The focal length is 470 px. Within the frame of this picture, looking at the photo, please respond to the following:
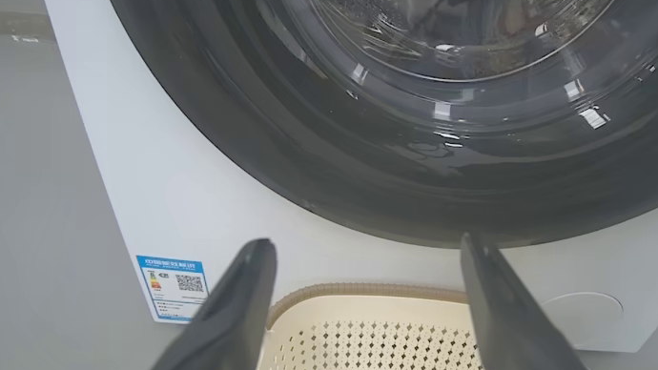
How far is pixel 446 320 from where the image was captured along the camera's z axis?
0.449 meters

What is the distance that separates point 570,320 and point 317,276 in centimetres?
27.2

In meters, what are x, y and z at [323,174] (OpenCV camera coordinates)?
(-0.003, -0.007, 0.349)

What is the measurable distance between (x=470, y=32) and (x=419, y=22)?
3.9cm

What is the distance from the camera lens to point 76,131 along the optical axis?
0.797m

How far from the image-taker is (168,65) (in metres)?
0.309

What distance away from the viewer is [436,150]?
1.118ft

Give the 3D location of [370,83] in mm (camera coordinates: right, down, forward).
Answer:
(32, -75, 345)

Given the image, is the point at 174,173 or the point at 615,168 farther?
the point at 174,173

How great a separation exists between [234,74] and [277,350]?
0.250 metres

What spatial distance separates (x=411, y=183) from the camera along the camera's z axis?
1.137 ft

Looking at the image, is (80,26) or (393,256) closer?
(80,26)

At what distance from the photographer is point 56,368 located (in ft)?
1.709

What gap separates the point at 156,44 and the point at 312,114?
10.8cm

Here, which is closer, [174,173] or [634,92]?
[634,92]

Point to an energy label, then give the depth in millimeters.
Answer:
(172, 287), 504 millimeters

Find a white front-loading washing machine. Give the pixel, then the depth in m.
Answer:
(152,196), 0.424 m

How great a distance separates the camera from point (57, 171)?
0.737 m

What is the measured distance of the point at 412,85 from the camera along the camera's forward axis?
348 millimetres
